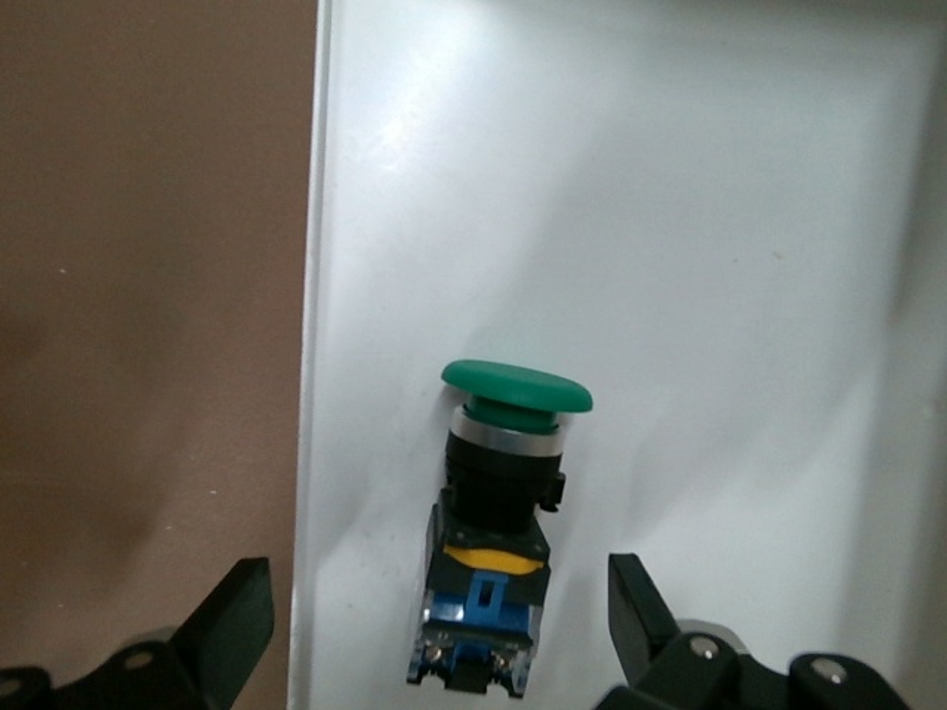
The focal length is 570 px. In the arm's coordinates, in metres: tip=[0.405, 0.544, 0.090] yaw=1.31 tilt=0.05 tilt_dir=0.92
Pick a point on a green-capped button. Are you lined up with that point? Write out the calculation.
Green-capped button: pixel (502, 511)
Spot straight below the gripper: (439, 565)
Error right in the picture ≈ 0.016 m
Error up in the picture ≈ 0.024 m
Picture right, in the arm's axes = (cos(yaw), sin(yaw)) = (cos(1.31), sin(1.31)) = (0.258, 0.966)
Picture up, in the arm's axes = (-sin(yaw), cos(yaw)) = (-0.966, 0.258)
Move = error right × picture right + error up × picture up = 0.016 × (0.258, 0.966) + 0.024 × (-0.966, 0.258) = (-0.019, 0.022) m
Goal = tip + move = (0.405, 0.544) + (-0.019, 0.022) = (0.386, 0.566) m
Distance to move = √((-0.019)² + 0.022²) = 0.029 m
Lined up (within 0.02 m)? 0.029 ≥ 0.02, so no
